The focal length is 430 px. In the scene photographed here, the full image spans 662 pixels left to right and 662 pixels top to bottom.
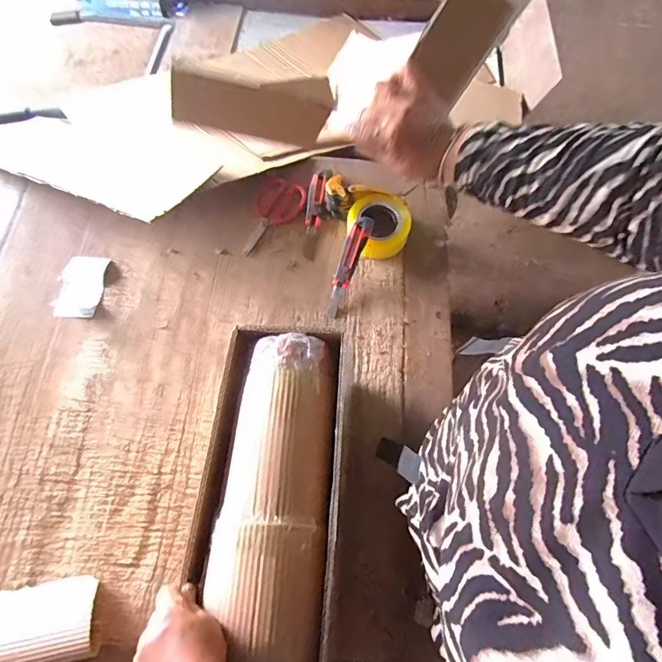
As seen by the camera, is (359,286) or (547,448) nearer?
(547,448)

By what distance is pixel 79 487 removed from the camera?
2.306ft

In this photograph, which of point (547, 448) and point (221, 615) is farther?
point (221, 615)

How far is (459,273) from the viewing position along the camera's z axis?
1.56 m

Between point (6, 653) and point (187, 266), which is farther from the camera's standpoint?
point (187, 266)

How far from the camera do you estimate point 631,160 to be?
1.133 feet

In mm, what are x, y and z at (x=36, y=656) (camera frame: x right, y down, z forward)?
(-401, 443, 592)

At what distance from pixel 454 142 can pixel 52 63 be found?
210.3 centimetres

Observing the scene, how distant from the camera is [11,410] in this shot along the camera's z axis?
0.74m

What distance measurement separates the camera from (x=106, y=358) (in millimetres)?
781

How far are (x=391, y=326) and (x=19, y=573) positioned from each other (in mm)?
708

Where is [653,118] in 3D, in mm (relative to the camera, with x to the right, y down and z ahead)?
(1430, -942, 1928)

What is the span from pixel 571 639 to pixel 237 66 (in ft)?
4.79

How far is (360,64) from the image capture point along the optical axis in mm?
837

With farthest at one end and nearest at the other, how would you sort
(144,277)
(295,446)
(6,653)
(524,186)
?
(144,277), (6,653), (295,446), (524,186)

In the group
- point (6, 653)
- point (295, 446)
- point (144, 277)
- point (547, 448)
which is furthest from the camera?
point (144, 277)

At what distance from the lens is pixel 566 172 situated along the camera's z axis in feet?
1.26

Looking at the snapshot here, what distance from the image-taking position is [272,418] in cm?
51.9

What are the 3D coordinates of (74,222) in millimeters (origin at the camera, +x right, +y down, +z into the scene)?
(-516, -219, 876)

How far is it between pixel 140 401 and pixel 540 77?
1.25m

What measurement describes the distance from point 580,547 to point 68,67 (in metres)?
2.37

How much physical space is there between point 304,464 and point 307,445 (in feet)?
0.07

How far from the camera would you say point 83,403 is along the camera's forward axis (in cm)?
75.2
